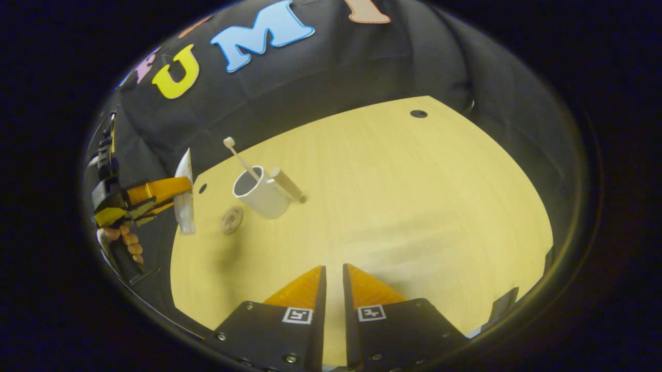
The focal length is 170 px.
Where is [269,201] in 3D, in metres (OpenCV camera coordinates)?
(-0.121, 0.026, 0.305)

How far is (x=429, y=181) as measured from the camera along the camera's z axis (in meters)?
0.284

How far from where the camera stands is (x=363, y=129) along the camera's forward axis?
1.473 ft

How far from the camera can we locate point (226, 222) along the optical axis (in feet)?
1.248

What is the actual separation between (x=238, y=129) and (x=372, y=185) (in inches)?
23.97

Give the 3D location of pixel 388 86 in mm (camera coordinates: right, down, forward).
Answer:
(209, -436, 470)

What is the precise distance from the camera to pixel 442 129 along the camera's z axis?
14.08 inches

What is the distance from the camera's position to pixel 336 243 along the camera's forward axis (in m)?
0.268

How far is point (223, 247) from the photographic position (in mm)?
334

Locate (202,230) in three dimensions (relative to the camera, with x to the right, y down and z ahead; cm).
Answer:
(-41.5, 14.6, 39.8)

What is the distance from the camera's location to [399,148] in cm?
36.2

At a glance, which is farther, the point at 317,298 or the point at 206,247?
the point at 206,247

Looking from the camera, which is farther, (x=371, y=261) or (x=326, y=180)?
(x=326, y=180)

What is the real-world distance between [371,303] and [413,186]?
0.861ft

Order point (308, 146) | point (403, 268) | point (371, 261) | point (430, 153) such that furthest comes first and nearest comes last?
1. point (308, 146)
2. point (430, 153)
3. point (371, 261)
4. point (403, 268)

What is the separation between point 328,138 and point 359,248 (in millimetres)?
367

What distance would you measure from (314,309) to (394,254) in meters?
0.189

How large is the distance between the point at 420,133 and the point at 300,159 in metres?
0.341

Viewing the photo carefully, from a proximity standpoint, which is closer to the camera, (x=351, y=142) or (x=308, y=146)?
(x=351, y=142)

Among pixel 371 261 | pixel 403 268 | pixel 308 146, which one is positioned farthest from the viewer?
pixel 308 146

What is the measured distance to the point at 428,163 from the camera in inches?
12.18

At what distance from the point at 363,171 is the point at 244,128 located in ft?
1.793

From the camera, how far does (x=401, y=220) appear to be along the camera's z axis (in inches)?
10.15
